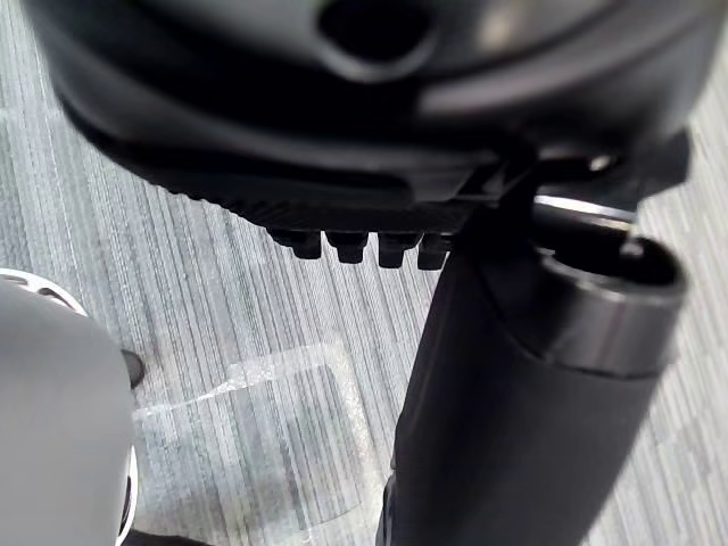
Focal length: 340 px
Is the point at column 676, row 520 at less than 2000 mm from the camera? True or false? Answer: True
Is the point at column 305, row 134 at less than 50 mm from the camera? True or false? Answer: False
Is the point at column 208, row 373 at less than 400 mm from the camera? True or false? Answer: False
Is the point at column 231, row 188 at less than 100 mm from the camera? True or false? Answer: True
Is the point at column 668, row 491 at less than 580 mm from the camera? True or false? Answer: False
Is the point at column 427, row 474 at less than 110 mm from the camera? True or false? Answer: True
